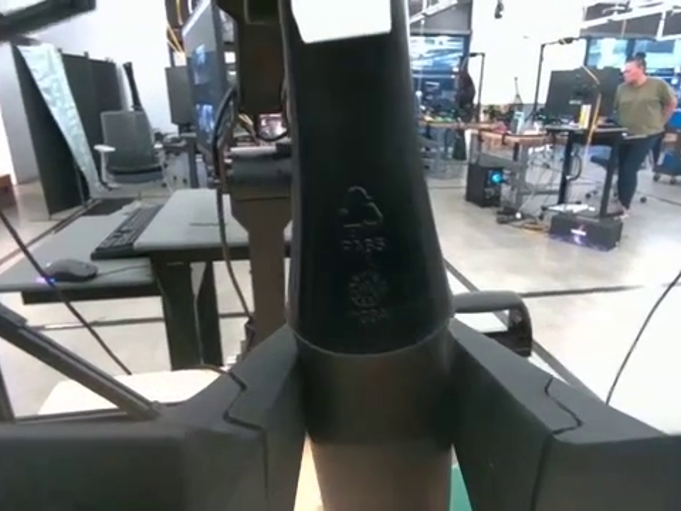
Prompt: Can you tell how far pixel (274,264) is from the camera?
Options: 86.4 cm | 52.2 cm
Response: 52.2 cm

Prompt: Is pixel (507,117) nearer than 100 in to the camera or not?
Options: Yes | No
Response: No

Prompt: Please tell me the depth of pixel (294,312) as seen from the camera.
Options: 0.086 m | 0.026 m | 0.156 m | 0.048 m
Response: 0.086 m

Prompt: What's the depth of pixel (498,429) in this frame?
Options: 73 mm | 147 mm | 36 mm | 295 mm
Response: 73 mm

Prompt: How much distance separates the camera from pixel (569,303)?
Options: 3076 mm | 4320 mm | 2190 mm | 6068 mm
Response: 3076 mm

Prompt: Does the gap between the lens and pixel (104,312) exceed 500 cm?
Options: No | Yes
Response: No

